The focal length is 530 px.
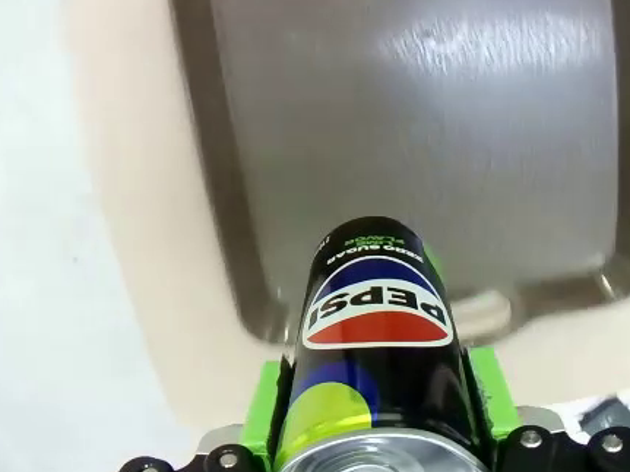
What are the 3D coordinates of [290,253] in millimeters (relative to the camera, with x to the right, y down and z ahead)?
(-17, 12, 363)

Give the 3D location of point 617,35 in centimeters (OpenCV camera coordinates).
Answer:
(19.0, -12.7, 28.1)

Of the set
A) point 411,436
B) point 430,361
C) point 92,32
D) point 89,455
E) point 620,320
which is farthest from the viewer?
point 89,455

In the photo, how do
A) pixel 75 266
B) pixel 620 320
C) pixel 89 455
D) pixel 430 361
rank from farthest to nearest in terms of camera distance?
pixel 89 455 → pixel 75 266 → pixel 620 320 → pixel 430 361

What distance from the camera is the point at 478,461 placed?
9.7 centimetres

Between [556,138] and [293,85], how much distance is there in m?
0.171

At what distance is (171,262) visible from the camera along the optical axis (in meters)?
0.378

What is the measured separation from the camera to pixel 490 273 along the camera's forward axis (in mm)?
353

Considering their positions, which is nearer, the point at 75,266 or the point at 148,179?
the point at 148,179

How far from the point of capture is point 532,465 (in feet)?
0.278

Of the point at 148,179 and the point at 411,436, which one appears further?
the point at 148,179

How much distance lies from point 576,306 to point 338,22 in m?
0.246

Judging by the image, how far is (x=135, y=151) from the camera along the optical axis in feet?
1.138

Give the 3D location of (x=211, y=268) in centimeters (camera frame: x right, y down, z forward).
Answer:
(-7.5, 2.3, 37.7)

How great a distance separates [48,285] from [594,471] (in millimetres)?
425

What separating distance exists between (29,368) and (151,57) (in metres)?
0.342

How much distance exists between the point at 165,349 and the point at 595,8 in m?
0.400

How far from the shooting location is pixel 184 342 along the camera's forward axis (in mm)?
406

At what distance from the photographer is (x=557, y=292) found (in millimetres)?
342

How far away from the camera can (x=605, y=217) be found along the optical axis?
1.077ft

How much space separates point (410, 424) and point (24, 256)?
0.397 m

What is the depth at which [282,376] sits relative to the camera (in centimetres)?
13.6

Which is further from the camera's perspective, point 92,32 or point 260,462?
point 92,32
